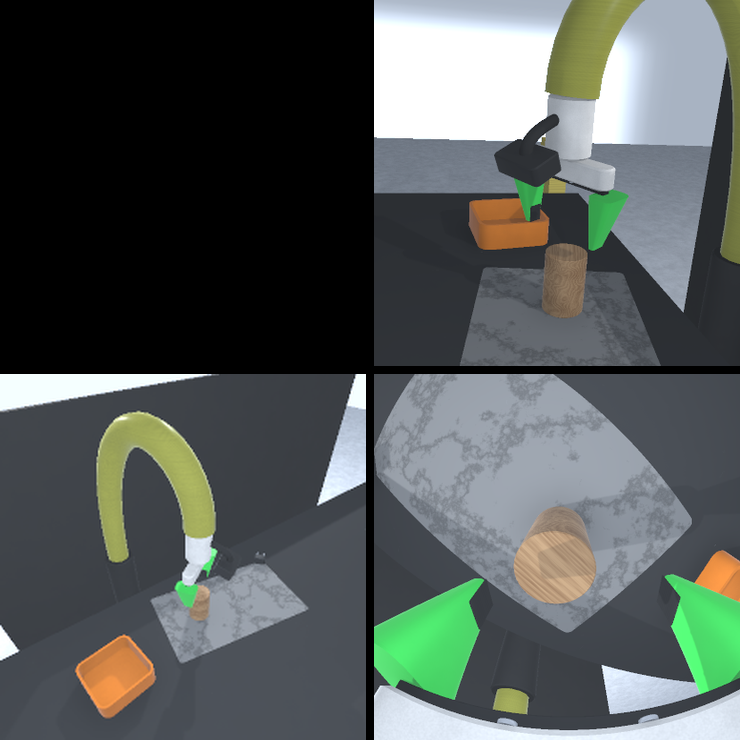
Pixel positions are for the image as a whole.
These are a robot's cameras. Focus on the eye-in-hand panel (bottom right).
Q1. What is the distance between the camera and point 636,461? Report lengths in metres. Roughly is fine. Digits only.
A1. 0.16

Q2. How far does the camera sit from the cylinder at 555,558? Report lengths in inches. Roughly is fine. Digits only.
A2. 5

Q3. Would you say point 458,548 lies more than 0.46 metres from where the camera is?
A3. Nope.

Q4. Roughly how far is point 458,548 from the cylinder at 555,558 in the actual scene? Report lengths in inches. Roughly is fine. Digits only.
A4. 6

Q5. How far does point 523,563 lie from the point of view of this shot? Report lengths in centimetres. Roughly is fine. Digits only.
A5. 12

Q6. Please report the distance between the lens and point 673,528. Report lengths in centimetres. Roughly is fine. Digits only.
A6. 19

